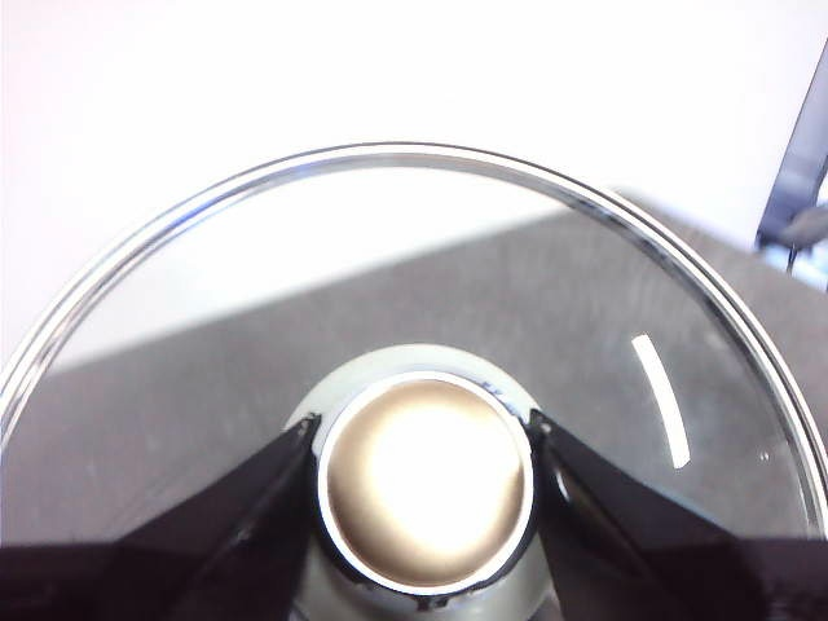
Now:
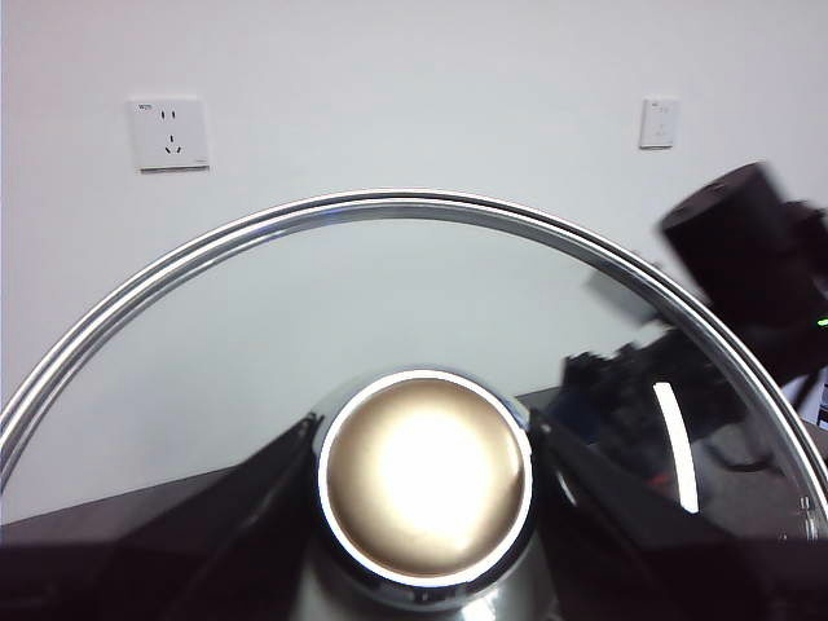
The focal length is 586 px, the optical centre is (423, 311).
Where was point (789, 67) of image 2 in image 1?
out of view
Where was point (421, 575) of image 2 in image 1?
moved
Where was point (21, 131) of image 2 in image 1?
out of view
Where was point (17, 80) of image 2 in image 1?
out of view
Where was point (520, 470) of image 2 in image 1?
moved
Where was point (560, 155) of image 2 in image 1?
out of view
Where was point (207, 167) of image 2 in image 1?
out of view
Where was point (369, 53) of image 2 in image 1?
out of view
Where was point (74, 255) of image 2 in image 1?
out of view
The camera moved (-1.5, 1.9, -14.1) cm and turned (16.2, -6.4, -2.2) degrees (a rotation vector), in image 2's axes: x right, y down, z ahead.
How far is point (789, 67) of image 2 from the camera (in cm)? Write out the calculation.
Match in image 1: out of view, so can't triangulate
Estimated depth ≈ 119.1 cm
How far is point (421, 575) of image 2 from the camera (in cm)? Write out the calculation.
Match in image 1: it moved, so can't triangulate
Estimated depth ≈ 9.1 cm
